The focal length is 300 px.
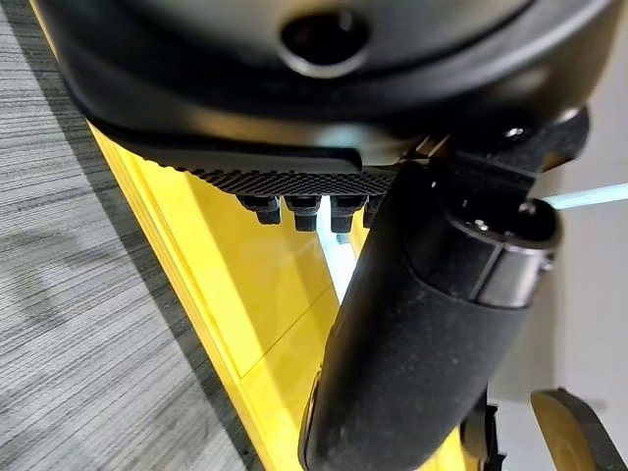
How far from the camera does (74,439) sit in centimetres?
53.1

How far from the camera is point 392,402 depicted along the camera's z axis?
74 mm

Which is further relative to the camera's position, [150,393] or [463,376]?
[150,393]

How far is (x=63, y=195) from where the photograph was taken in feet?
1.765

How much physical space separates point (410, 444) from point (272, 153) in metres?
0.080

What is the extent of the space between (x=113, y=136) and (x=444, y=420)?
0.098 metres

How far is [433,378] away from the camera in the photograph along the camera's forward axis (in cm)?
6.8

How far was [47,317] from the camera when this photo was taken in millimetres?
514

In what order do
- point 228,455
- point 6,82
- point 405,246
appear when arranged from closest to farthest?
1. point 405,246
2. point 6,82
3. point 228,455

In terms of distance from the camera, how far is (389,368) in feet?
0.231

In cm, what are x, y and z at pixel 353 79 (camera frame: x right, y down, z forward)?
(0.4, -2.7, 4.9)

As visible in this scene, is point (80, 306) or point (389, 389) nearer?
point (389, 389)

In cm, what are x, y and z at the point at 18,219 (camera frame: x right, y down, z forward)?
(-50.6, -4.5, 48.5)

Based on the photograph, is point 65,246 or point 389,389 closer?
point 389,389

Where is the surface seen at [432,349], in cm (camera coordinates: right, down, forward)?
(2.3, 2.3, 6.5)

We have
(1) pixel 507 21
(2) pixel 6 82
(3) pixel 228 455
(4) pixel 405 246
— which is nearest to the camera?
(1) pixel 507 21

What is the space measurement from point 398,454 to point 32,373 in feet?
2.212

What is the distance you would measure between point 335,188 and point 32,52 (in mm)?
719

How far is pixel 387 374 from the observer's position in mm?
71

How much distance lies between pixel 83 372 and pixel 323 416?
67.2cm

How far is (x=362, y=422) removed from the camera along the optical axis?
0.260 ft

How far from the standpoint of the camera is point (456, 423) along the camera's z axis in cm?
7.5

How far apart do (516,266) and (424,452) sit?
5.7 cm
